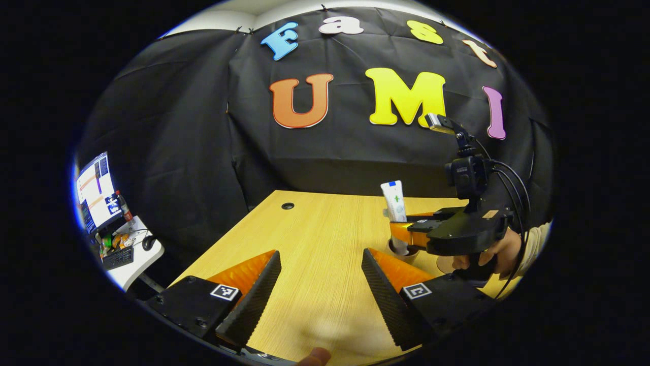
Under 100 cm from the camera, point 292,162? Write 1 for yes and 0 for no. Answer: 1
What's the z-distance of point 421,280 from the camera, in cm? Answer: 7.9
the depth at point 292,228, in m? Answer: 0.479
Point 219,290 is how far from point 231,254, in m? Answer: 0.371
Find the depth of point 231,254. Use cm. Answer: 35.3
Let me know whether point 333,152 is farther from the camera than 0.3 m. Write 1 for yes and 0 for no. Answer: 1
